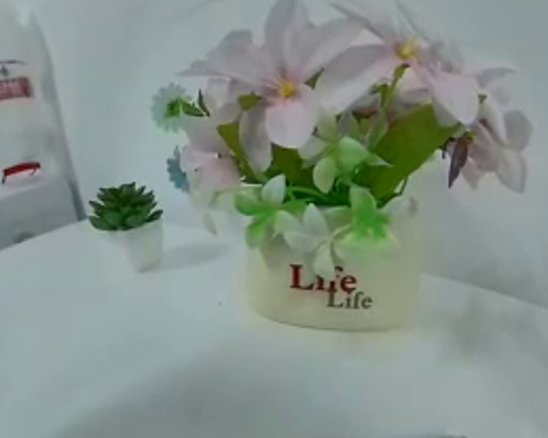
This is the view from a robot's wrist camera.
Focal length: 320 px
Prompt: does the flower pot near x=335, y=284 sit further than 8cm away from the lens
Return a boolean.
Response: true

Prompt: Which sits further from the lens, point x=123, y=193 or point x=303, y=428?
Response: point x=123, y=193

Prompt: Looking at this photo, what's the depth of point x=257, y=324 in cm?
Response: 20.9cm

